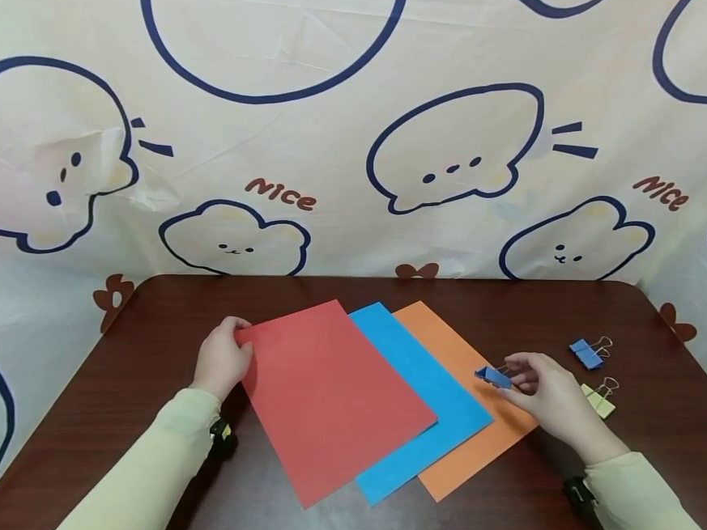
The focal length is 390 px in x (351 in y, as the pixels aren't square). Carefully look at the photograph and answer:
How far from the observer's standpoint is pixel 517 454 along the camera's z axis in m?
0.501

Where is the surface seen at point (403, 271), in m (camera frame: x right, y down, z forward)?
(0.101, 0.014, 0.771)

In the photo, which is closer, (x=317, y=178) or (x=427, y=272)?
(x=317, y=178)

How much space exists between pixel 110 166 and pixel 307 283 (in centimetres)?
38.5

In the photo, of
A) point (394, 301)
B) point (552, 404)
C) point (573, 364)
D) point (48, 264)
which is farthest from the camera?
point (394, 301)

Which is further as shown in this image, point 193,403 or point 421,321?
point 421,321

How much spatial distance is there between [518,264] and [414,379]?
327 mm

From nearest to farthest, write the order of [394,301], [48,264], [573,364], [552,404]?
[552,404] < [48,264] < [573,364] < [394,301]

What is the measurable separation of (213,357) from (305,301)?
23.9 centimetres

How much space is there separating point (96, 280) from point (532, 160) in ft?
2.404

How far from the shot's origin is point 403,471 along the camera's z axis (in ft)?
1.599

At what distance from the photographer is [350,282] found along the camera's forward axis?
0.780 m

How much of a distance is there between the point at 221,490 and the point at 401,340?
0.331 meters

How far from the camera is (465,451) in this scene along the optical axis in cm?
50.7

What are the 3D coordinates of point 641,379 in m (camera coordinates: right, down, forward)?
(0.450, 0.199, 0.583)

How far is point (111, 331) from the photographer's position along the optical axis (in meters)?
0.674

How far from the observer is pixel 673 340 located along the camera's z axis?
0.642m

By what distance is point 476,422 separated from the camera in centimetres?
53.3

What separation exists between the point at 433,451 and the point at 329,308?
297 millimetres

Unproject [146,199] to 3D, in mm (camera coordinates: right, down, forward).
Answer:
(-322, -114, 621)

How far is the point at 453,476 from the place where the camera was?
18.96 inches

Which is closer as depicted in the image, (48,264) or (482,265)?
(48,264)

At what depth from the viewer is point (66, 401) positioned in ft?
1.841
